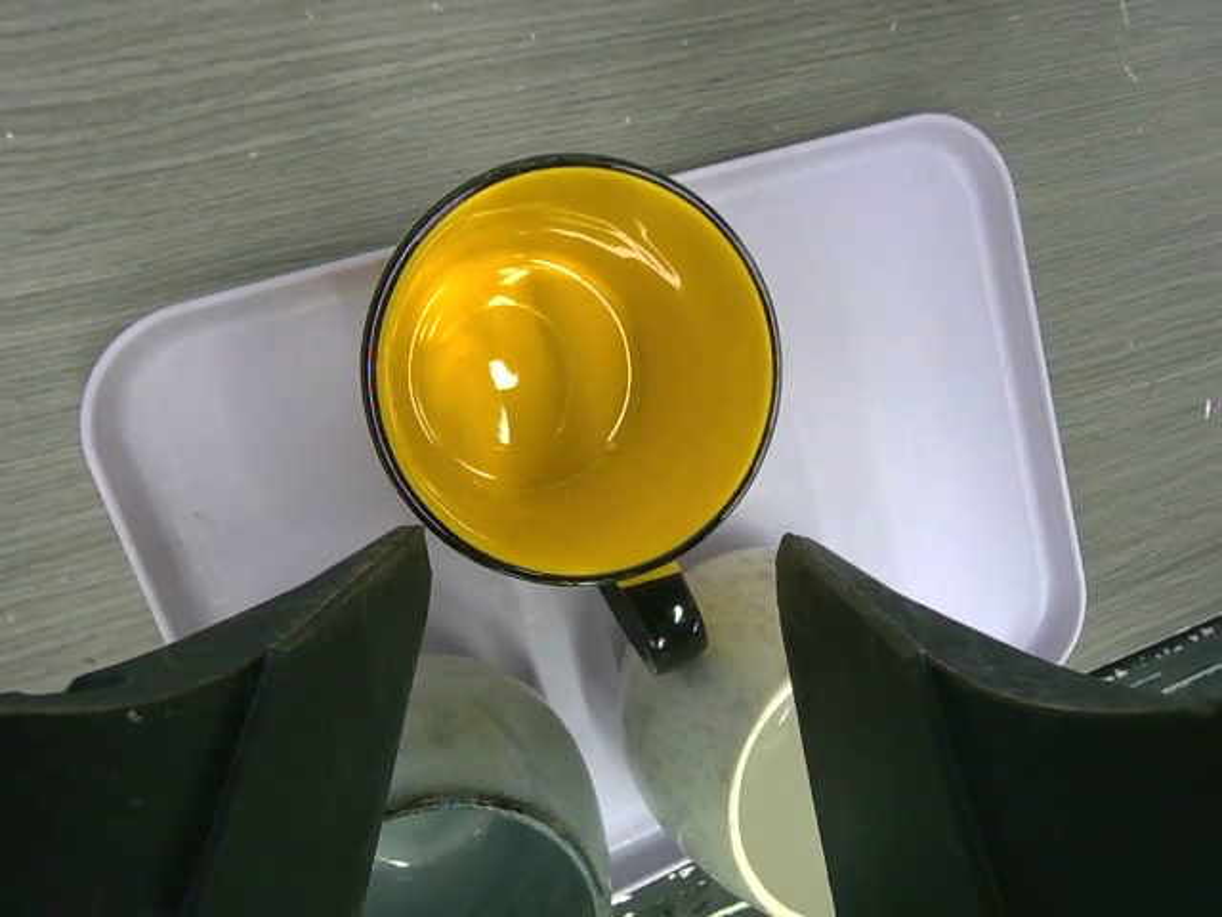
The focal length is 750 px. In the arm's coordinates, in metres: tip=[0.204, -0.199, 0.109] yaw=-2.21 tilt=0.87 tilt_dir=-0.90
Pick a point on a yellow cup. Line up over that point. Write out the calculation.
Yellow cup: pixel (569, 373)
Going straight down, the gripper lands at: (557, 522)
Offset right in the image: about 0.014 m
Offset up in the image: about 0.039 m
Image right, in the arm's axes = (cos(yaw), sin(yaw)) = (cos(-2.21), sin(-2.21)) = (-0.597, -0.803)
Image up, in the arm's axes = (-sin(yaw), cos(yaw)) = (0.803, -0.597)
Move = offset right * image right + offset up * image up = 0.014 * (-0.597, -0.803) + 0.039 * (0.803, -0.597) = (0.023, -0.035) m
New position = tip + move = (0.204, -0.199) + (0.023, -0.035) = (0.227, -0.234) m
Distance to move = sqrt(0.023^2 + (-0.035)^2) = 0.042 m
Lined up already (within 0.02 m)? 0.042 >= 0.02, so no
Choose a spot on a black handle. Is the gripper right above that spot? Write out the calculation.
Black handle: pixel (655, 610)
Going straight down, the gripper lands at: (557, 522)
Offset right in the image: about 0.020 m
Offset up in the image: about -0.018 m
Image right, in the arm's axes = (cos(yaw), sin(yaw)) = (cos(-2.21), sin(-2.21)) = (-0.597, -0.803)
Image up, in the arm's axes = (-sin(yaw), cos(yaw)) = (0.803, -0.597)
Move = offset right * image right + offset up * image up = 0.020 * (-0.597, -0.803) + (-0.018) * (0.803, -0.597) = (-0.026, -0.005) m
New position = tip + move = (0.204, -0.199) + (-0.026, -0.005) = (0.178, -0.204) m
Distance to move = sqrt((-0.026)^2 + (-0.005)^2) = 0.026 m
Lined up (within 0.02 m)? 0.026 >= 0.02, so no
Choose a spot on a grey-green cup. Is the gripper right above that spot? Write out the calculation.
Grey-green cup: pixel (503, 839)
Going straight down, the gripper lands at: (557, 522)
Offset right in the image: about -0.008 m
Offset up in the image: about -0.096 m
Image right, in the arm's axes = (cos(yaw), sin(yaw)) = (cos(-2.21), sin(-2.21)) = (-0.597, -0.803)
Image up, in the arm's axes = (-sin(yaw), cos(yaw)) = (0.803, -0.597)
Move = offset right * image right + offset up * image up = -0.008 * (-0.597, -0.803) + (-0.096) * (0.803, -0.597) = (-0.072, 0.064) m
New position = tip + move = (0.204, -0.199) + (-0.072, 0.064) = (0.132, -0.135) m
Distance to move = sqrt((-0.072)^2 + 0.064^2) = 0.096 m
Lined up (within 0.02 m)? 0.096 >= 0.02, so no
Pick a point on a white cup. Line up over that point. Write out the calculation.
White cup: pixel (711, 726)
Going straight down, the gripper lands at: (557, 522)
Offset right in the image: about 0.034 m
Offset up in the image: about -0.048 m
Image right, in the arm's axes = (cos(yaw), sin(yaw)) = (cos(-2.21), sin(-2.21)) = (-0.597, -0.803)
Image up, in the arm's axes = (-sin(yaw), cos(yaw)) = (0.803, -0.597)
Move = offset right * image right + offset up * image up = 0.034 * (-0.597, -0.803) + (-0.048) * (0.803, -0.597) = (-0.059, 0.001) m
New position = tip + move = (0.204, -0.199) + (-0.059, 0.001) = (0.145, -0.198) m
Distance to move = sqrt((-0.059)^2 + 0.001^2) = 0.059 m
Lined up already (within 0.02 m)? 0.059 >= 0.02, so no
